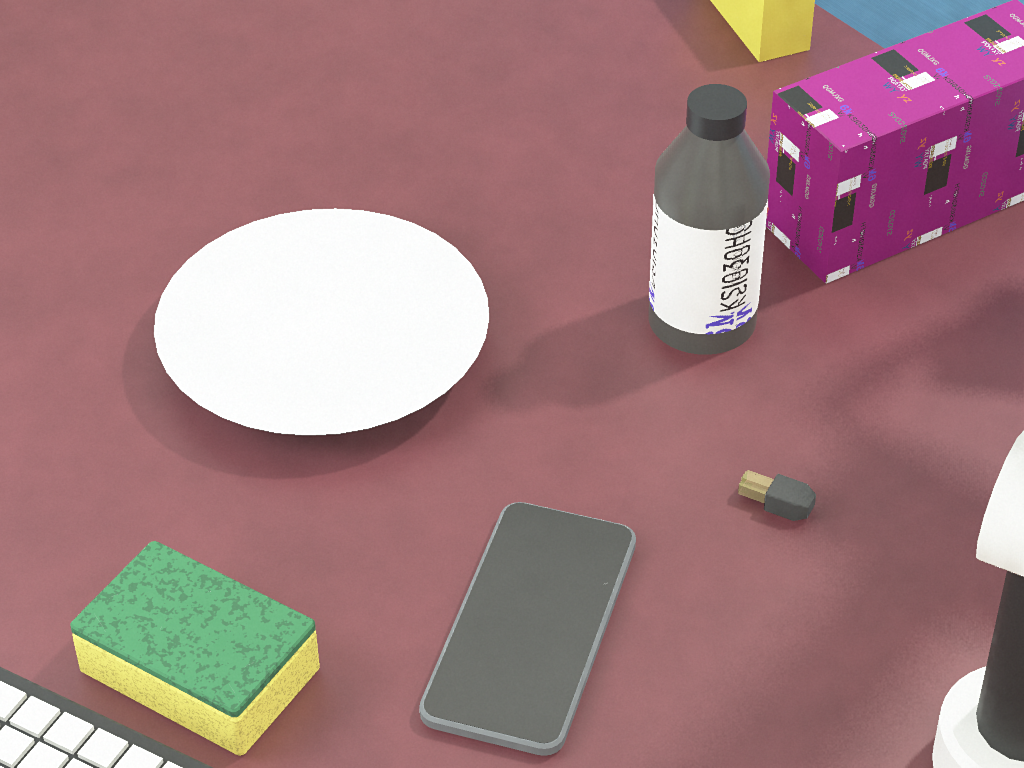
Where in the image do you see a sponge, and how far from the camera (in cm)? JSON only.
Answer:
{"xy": [196, 646], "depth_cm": 104.2}

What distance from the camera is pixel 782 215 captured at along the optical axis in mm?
1282

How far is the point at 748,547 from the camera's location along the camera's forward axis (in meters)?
1.13

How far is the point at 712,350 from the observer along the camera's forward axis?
1227 mm

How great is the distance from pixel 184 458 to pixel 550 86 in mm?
368

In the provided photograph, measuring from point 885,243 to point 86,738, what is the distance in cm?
52.4

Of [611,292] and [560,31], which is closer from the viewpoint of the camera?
[611,292]

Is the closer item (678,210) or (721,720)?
(721,720)

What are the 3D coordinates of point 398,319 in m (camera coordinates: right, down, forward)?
(-0.062, -0.035, 1.244)

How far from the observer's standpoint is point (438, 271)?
1.25 metres

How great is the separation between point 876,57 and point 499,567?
371 mm

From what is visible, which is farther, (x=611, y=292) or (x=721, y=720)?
(x=611, y=292)

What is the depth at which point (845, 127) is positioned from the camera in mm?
1217

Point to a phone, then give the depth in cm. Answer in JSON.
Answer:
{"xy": [529, 629], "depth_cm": 108.2}

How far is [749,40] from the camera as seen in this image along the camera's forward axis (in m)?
1.42

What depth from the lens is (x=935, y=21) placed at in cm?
176.1

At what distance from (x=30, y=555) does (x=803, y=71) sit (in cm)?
57.3

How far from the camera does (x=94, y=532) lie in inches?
44.87

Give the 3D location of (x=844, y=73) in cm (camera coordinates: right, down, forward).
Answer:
(18.2, -17.0, 125.1)
